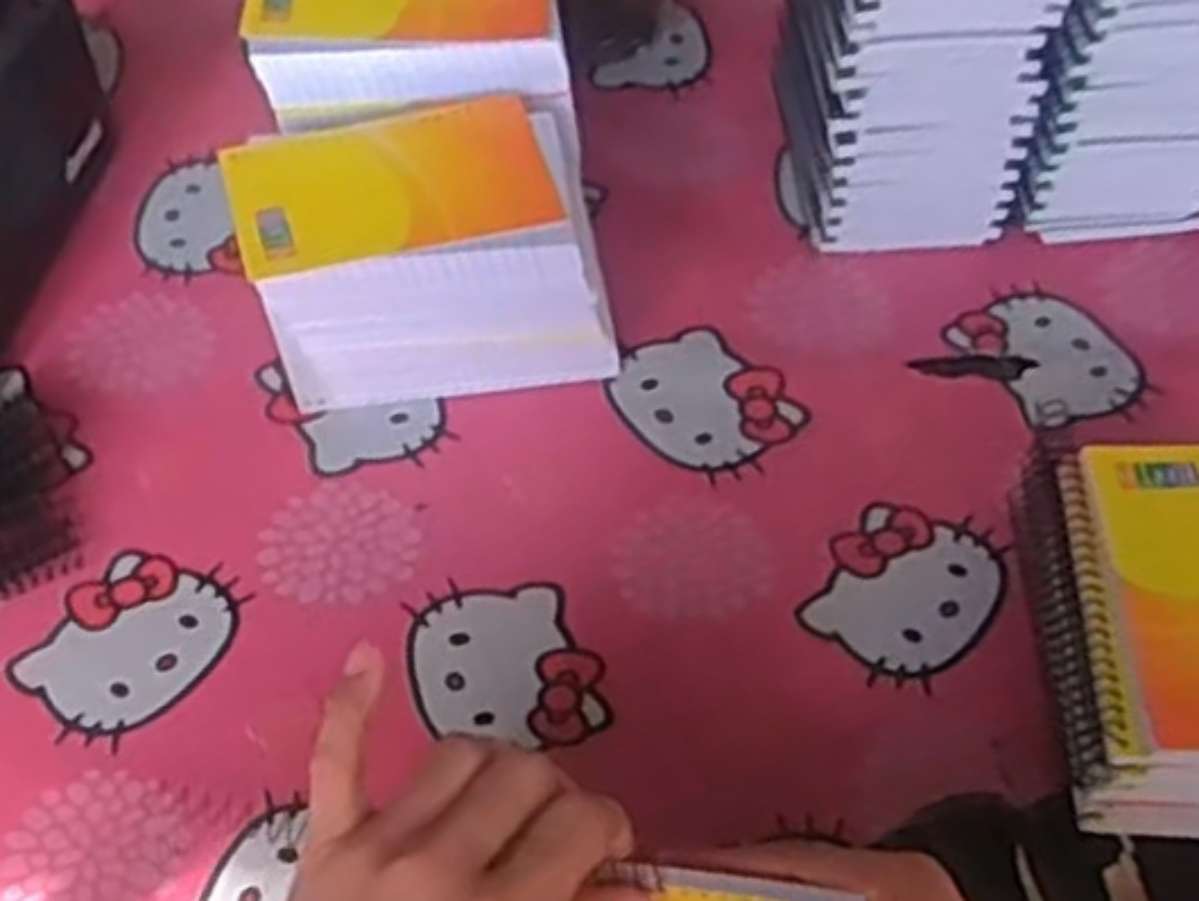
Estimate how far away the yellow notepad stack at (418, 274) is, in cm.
63.0
